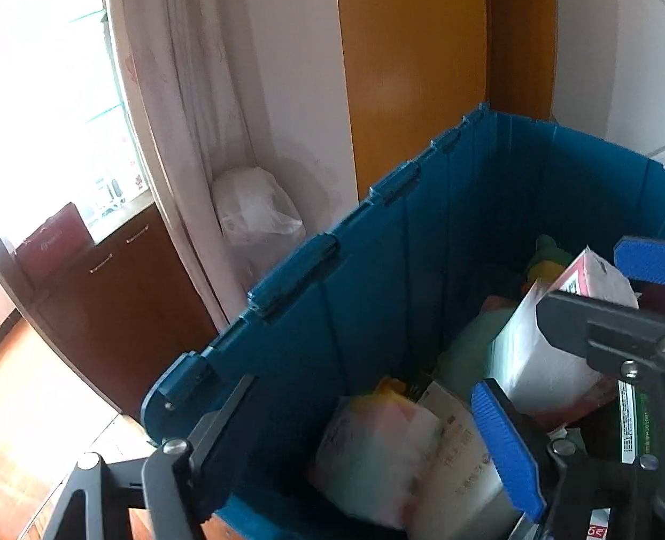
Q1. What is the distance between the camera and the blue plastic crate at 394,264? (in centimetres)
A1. around 25.2 cm

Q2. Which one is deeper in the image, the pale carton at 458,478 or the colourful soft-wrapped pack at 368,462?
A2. the colourful soft-wrapped pack

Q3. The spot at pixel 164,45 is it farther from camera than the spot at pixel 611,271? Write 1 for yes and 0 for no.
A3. 1

